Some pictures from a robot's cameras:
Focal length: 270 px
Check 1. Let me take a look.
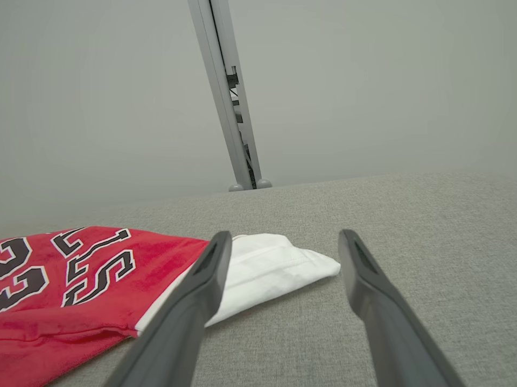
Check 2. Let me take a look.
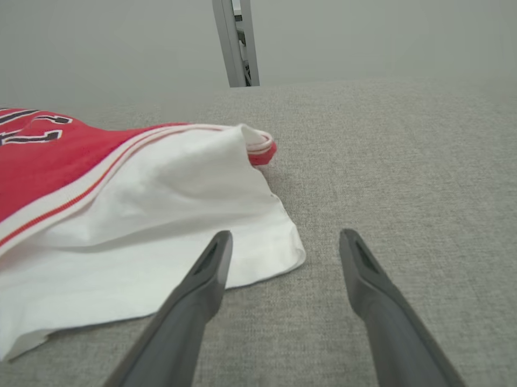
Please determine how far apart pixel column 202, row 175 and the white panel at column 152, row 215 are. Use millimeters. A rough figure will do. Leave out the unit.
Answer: 32
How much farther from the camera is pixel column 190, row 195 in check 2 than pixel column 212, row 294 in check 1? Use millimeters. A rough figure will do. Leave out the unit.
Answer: 37
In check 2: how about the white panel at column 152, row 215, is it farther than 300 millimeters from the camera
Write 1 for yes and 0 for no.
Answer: 0
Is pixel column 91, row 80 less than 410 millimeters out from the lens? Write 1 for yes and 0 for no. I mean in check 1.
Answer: 0
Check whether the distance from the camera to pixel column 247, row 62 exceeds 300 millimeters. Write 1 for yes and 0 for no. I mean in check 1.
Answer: 1
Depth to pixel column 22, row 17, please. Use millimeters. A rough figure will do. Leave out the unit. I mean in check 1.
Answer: 551
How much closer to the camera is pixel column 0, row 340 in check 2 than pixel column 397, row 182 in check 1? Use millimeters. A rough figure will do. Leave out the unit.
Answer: 247
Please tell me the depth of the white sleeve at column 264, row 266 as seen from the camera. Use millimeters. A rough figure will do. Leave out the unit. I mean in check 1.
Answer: 202
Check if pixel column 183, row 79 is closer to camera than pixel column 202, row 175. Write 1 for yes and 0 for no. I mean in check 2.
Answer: 0
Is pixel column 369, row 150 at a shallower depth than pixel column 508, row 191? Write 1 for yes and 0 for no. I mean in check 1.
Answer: 0
